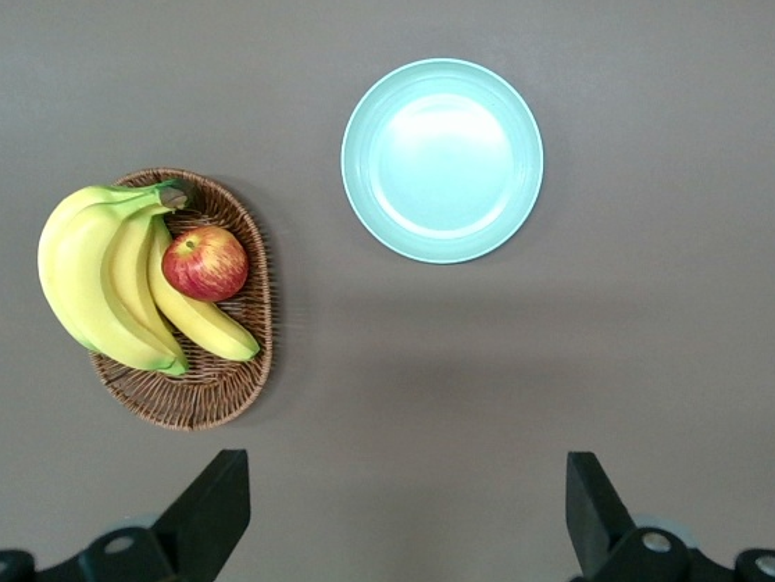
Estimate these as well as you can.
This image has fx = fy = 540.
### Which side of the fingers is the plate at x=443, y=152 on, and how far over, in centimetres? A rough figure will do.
right: 1

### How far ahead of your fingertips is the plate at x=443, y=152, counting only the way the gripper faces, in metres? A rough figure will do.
0.39

